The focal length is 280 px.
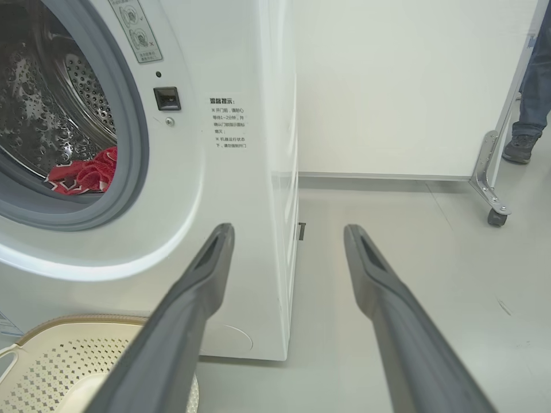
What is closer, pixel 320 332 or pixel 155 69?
pixel 155 69

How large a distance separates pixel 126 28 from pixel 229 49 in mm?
83

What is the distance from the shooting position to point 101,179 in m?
0.352

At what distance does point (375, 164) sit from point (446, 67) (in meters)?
0.294

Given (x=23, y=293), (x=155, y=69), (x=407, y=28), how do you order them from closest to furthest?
(x=155, y=69), (x=23, y=293), (x=407, y=28)

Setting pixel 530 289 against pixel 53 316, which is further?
pixel 530 289

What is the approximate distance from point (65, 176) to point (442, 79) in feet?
2.640

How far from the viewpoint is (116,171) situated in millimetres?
279

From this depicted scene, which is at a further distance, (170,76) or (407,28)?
(407,28)

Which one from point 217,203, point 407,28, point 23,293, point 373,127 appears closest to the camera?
point 217,203

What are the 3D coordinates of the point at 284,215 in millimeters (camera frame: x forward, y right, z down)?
(364, 11, 11)

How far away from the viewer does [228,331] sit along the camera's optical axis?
0.405 m

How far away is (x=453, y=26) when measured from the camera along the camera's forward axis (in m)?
0.616

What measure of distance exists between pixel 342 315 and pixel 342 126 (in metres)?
0.494

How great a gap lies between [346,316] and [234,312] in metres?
0.251

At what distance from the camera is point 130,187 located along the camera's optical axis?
0.951 feet

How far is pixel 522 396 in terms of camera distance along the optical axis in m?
0.404

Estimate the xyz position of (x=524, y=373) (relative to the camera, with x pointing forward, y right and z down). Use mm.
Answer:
(431, 396, 265)

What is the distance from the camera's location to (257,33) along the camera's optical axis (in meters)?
0.192

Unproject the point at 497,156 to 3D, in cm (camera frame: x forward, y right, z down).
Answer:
(79.0, 63.0, -14.1)

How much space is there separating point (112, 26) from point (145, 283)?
27.8 cm

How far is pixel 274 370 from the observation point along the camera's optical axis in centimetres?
45.4

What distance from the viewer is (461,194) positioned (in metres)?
0.861
